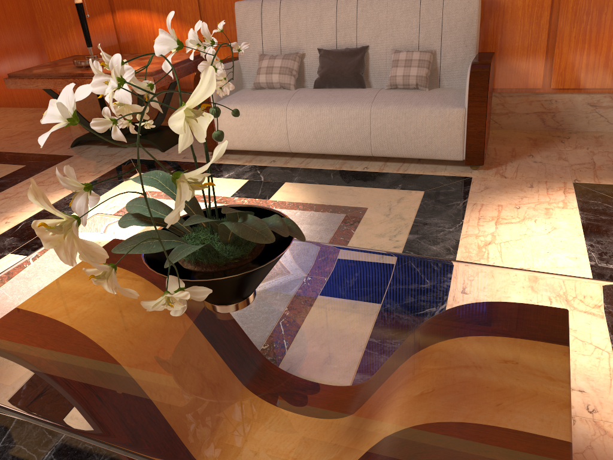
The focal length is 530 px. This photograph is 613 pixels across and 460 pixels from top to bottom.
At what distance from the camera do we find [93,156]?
12.6ft

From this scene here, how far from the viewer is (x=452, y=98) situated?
9.85 ft

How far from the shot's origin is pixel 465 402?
90 centimetres

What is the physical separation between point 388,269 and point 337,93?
214cm

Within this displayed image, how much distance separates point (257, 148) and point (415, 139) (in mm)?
1027

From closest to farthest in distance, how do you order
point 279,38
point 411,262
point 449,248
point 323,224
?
1. point 411,262
2. point 449,248
3. point 323,224
4. point 279,38

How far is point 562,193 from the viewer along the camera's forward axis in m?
2.67

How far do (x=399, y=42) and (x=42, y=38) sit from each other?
10.4ft

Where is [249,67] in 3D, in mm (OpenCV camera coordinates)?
(-394, -975, 3659)

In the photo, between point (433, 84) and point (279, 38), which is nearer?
point (433, 84)

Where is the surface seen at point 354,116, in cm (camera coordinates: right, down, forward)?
(28, -54, 310)

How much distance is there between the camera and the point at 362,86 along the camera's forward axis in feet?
10.9

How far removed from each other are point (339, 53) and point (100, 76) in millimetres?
2555

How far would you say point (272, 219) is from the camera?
1082 mm

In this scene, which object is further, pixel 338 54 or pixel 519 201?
pixel 338 54

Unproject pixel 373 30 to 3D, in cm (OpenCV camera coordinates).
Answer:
(42, -110, 328)

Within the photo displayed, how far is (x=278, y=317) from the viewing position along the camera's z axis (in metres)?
1.15

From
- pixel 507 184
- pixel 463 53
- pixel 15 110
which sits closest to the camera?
pixel 507 184

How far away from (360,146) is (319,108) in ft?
1.11

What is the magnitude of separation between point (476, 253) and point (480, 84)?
3.37ft

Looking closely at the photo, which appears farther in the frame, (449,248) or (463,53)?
(463,53)

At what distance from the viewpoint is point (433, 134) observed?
9.76 ft

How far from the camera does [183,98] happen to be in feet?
14.4
